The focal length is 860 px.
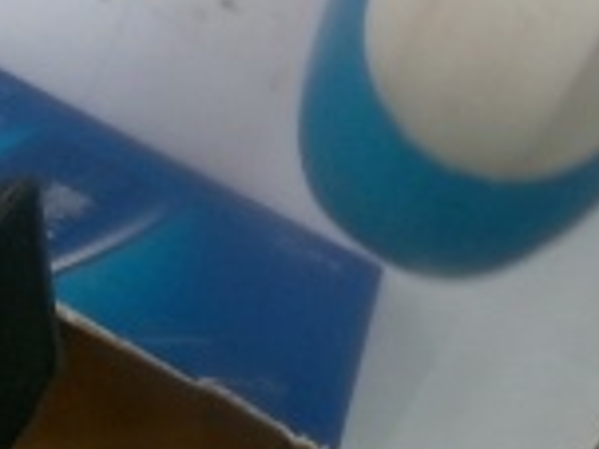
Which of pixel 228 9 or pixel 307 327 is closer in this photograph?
pixel 307 327

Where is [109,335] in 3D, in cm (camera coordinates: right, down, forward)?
(-5.6, 3.2, 26.0)

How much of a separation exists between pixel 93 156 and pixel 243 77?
78 mm

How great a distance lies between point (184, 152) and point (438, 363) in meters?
0.160

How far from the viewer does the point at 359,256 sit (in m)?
0.410

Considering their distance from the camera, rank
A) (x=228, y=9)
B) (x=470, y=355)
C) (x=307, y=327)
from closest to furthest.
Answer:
(x=307, y=327) < (x=228, y=9) < (x=470, y=355)

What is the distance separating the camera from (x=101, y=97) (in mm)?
413

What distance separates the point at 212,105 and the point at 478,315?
0.161 m

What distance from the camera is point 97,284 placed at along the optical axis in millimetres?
281

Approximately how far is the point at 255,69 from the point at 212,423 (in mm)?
164

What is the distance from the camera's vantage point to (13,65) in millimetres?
415

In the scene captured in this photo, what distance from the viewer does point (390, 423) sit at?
43.7 cm

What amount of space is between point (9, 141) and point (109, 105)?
0.246ft

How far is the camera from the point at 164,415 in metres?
0.403

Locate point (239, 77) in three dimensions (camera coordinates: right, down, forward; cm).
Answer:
(-2.7, -6.9, 39.9)

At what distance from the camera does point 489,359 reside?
41.8 centimetres

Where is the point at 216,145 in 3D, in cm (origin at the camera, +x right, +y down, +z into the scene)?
(-3.9, -3.8, 41.0)

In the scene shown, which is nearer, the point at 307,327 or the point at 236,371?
the point at 236,371

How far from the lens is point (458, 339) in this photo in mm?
418

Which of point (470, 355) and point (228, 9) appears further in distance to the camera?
point (470, 355)

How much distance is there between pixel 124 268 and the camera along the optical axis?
29.9 centimetres

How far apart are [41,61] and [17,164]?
10.1 cm

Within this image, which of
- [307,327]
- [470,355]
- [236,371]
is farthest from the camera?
[470,355]
